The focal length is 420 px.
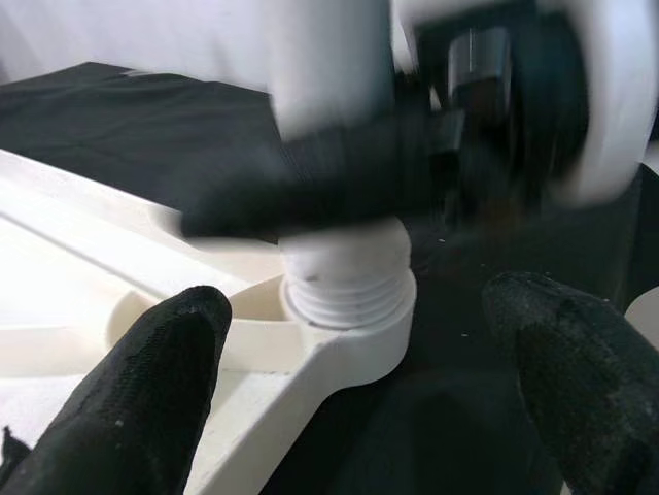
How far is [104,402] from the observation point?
61mm

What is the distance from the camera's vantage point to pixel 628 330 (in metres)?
0.069

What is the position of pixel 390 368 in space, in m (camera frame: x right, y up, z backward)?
(0.029, -0.061, -0.209)

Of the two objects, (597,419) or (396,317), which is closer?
(597,419)

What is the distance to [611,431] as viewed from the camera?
0.205 ft

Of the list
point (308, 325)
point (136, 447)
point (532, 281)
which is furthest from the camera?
point (308, 325)

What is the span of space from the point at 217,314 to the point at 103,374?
0.029 metres

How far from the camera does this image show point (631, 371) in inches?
2.46

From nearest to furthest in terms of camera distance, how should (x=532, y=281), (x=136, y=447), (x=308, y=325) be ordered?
(x=136, y=447)
(x=532, y=281)
(x=308, y=325)

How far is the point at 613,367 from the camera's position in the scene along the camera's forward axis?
2.52 inches

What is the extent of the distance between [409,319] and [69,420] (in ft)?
0.530

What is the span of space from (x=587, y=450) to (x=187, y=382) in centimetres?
6.8

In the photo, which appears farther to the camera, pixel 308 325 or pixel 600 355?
pixel 308 325

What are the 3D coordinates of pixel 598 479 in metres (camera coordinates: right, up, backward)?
(0.040, -0.035, -0.063)

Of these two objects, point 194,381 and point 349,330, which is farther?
point 349,330

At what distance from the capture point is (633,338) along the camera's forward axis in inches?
2.65

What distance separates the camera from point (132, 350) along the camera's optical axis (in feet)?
0.225

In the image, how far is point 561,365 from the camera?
73 mm

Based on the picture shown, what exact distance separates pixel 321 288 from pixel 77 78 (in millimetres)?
904

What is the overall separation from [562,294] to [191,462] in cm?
7.5

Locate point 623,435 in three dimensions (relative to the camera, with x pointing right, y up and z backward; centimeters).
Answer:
(4.2, -2.7, -6.0)

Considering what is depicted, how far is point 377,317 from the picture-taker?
0.616 ft

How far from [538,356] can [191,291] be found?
0.234 ft
